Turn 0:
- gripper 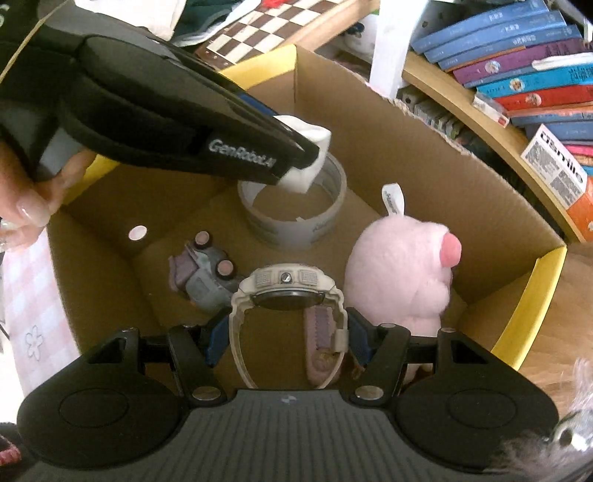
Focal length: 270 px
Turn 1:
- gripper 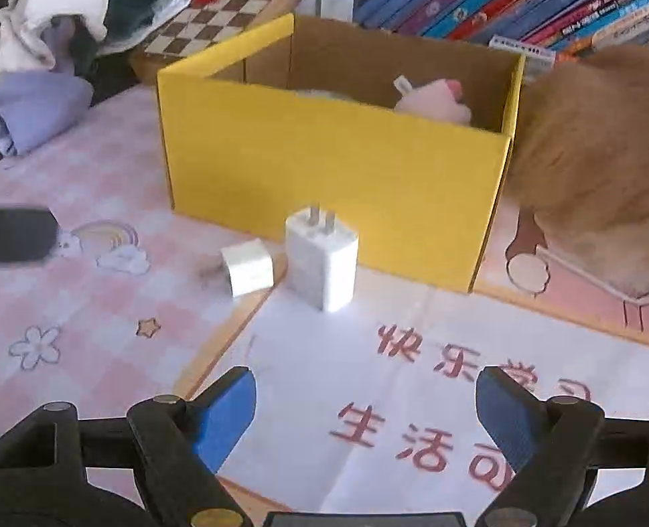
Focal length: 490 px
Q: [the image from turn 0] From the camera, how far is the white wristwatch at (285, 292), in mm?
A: 125 mm
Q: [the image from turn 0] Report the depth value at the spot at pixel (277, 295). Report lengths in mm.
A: 125 mm
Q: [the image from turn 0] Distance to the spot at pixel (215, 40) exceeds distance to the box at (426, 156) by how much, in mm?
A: 168 mm
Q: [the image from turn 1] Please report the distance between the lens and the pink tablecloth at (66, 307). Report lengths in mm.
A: 308 mm
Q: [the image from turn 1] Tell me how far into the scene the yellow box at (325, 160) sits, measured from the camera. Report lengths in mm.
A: 304 mm
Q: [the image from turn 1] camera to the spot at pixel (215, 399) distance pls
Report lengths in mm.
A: 104 mm
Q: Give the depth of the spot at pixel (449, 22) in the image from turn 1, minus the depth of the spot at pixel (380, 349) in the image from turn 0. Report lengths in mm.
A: 553 mm
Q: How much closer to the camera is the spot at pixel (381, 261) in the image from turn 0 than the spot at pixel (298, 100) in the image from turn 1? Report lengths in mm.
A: 135 mm
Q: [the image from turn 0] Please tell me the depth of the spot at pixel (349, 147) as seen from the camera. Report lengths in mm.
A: 203 mm
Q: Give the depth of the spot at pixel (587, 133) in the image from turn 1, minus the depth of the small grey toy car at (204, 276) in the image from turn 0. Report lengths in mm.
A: 182 mm
